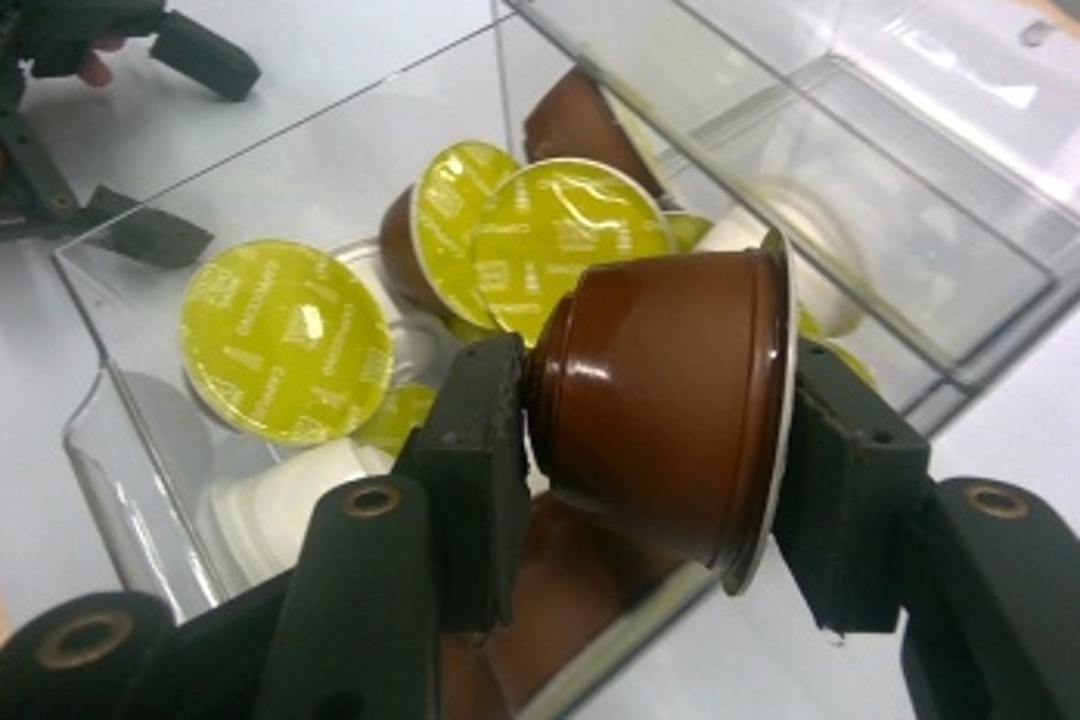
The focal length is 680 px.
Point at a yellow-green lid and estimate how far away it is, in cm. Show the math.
Pixel: (287, 339)
Endpoints: (184, 310), (389, 373)
Span in pixels = √((389 − 184)² + (373 − 310)²) = 214 px
Physical span ≈ 5.0 cm
Distance from the camera = focal length × physical span / span in pixels = 680 × 5.0 / 214 = 15.9 cm
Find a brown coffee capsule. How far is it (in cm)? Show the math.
Pixel: (659, 367)
Endpoints: (647, 541), (668, 259)
Span in pixels = √((668 − 647)² + (541 − 259)²) = 283 px
Physical span ≈ 3.9 cm
Distance from the camera = focal length × physical span / span in pixels = 680 × 3.9 / 283 = 9.4 cm
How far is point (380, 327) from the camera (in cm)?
18.4
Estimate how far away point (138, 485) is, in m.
0.128
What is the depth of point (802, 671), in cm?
19.7
